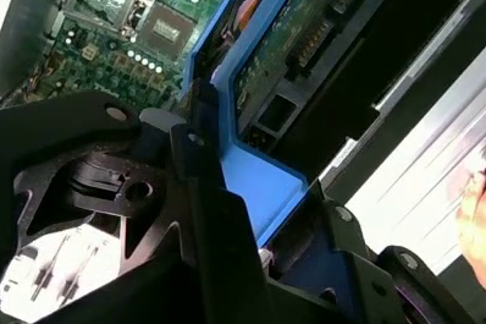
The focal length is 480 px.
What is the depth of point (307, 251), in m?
0.125
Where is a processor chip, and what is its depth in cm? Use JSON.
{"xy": [166, 29], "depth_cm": 43.9}
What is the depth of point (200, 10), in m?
0.431
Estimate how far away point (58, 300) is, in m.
0.628
